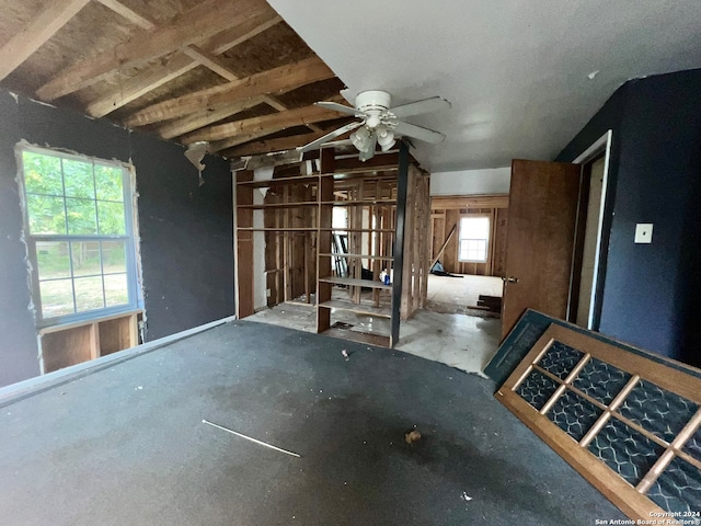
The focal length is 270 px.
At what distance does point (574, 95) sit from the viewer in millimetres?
2055

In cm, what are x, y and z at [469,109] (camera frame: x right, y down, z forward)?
(103, -134, 235)

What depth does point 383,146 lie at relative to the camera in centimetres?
231

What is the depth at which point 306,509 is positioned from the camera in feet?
4.22

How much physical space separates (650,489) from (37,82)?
476cm

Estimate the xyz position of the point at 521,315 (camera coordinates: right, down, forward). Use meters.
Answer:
(1.74, 0.53, 2.75)

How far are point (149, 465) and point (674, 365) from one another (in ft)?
9.67

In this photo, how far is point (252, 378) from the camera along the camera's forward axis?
8.05 feet

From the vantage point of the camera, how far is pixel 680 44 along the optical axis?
4.85 feet

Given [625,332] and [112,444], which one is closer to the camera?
[112,444]

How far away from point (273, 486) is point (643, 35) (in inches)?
119

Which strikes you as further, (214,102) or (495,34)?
(214,102)

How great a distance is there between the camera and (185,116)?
2.88 metres

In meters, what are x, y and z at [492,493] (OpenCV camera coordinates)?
(0.72, 1.17, 1.37)

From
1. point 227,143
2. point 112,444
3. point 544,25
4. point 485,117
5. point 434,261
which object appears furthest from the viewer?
point 434,261

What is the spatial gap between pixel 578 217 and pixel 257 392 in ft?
11.4

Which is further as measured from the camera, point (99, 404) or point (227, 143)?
point (227, 143)

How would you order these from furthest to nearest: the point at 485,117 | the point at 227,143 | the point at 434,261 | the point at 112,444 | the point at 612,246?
the point at 434,261 > the point at 227,143 > the point at 485,117 > the point at 612,246 > the point at 112,444

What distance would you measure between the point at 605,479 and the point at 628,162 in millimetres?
1992

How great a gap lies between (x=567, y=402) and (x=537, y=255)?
1.41m

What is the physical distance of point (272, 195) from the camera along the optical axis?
464 cm

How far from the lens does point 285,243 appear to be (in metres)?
5.01

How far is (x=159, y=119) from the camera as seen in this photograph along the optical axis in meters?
2.70
